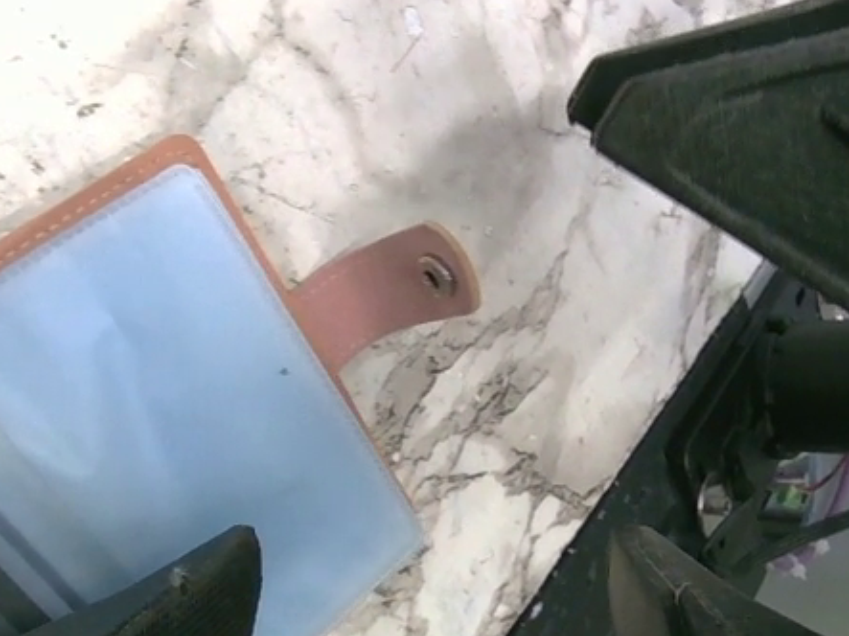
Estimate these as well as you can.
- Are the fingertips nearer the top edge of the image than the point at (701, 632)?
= yes
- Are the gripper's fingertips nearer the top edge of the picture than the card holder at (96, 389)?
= no
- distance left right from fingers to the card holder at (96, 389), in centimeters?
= left by 5.7
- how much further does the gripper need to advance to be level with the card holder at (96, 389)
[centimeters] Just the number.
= 1.7
